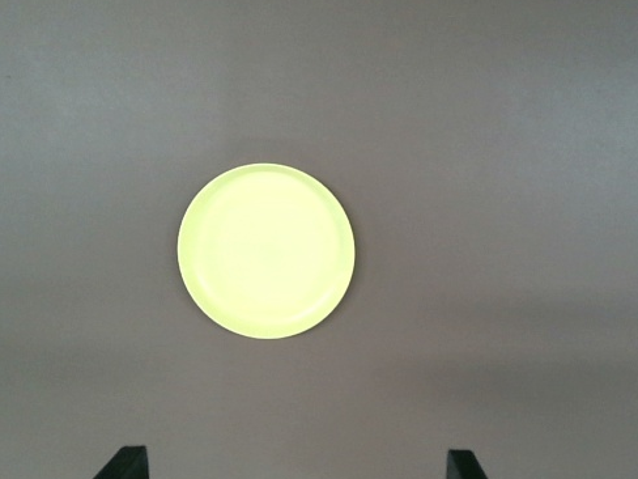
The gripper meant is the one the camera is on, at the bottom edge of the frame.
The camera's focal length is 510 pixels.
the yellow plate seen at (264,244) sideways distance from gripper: Left 62mm
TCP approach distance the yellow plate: 386mm
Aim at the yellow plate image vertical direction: Up
